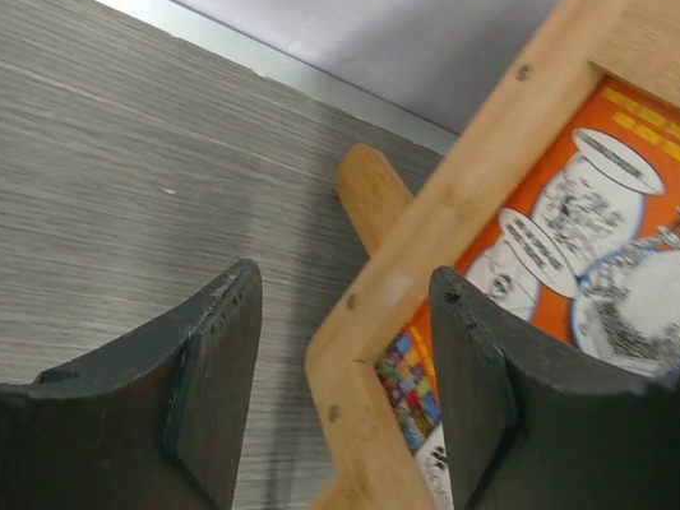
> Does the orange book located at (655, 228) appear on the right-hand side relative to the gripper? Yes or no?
yes
